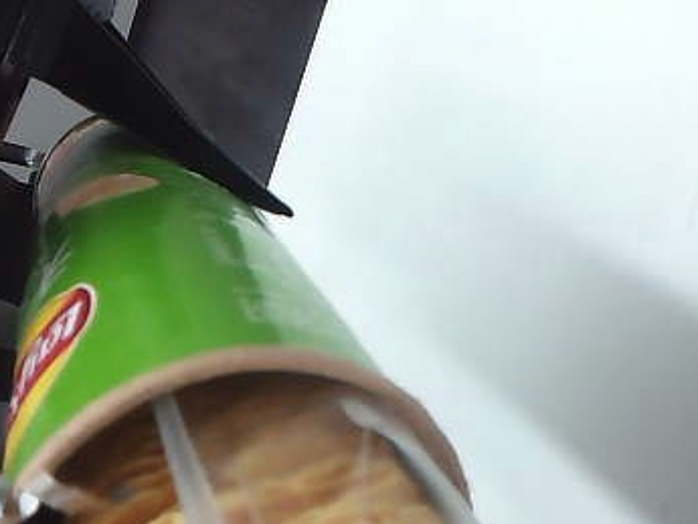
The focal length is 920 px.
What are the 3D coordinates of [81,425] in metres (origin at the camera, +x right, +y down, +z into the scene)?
(-0.035, 0.021, 0.118)

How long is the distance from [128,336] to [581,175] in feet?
0.859

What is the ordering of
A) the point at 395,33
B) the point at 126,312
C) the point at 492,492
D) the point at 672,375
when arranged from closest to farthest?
1. the point at 126,312
2. the point at 672,375
3. the point at 492,492
4. the point at 395,33

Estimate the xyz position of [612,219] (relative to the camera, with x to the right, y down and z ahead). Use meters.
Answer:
(0.096, -0.016, 0.341)

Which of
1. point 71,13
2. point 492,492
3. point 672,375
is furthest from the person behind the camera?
point 492,492

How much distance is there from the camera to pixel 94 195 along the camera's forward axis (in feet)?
0.664

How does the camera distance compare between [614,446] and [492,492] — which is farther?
[492,492]

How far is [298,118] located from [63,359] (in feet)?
1.556

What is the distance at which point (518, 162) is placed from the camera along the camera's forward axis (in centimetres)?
39.4

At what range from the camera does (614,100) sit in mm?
354

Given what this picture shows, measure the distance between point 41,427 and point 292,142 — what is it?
1.598 ft

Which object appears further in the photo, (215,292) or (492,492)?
(492,492)

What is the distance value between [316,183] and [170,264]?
0.404 m

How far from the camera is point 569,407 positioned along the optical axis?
340 mm

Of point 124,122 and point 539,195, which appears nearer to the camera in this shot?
point 124,122

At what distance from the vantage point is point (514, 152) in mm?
399

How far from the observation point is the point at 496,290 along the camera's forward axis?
38.9 centimetres

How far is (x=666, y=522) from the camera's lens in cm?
29.4

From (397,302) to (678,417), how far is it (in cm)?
17.8

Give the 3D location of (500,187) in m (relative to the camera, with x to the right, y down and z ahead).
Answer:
(0.066, -0.033, 0.402)

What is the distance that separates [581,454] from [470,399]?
69 mm

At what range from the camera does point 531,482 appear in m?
0.350

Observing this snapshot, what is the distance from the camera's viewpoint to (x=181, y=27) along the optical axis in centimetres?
273.4
